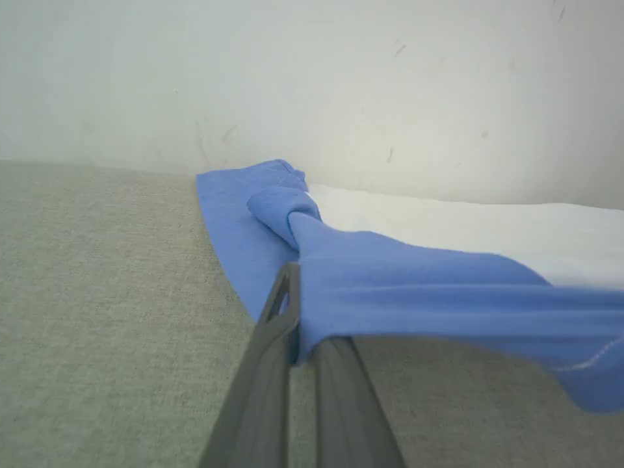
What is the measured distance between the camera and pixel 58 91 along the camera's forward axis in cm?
37.2

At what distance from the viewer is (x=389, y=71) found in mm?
365

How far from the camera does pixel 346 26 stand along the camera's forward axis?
33.4 cm

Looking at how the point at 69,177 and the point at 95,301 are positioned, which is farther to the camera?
the point at 69,177

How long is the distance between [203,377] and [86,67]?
0.387m

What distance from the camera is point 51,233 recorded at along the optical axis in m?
0.241

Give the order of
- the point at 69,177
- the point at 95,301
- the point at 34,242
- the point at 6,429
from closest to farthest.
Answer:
1. the point at 6,429
2. the point at 95,301
3. the point at 34,242
4. the point at 69,177

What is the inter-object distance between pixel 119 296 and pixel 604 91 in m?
0.559

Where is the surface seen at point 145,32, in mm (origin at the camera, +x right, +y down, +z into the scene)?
(-180, -218, 333)

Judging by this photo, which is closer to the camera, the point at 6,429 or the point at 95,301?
the point at 6,429

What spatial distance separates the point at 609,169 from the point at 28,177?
29.02 inches

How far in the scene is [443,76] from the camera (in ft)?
1.209

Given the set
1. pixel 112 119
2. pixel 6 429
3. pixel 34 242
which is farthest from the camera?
pixel 112 119

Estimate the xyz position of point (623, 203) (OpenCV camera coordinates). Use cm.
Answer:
(49.8, -4.8, 49.3)

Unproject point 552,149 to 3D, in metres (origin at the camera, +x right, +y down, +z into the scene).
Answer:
(0.333, -0.117, 0.433)

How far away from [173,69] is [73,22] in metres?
0.110

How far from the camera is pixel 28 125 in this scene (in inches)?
15.67

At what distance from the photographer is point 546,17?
1.071 feet

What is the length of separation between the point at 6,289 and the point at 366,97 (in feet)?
1.238

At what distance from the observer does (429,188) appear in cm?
47.5

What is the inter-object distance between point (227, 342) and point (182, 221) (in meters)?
0.134

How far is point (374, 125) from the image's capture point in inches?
16.08

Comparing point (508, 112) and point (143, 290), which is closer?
point (143, 290)
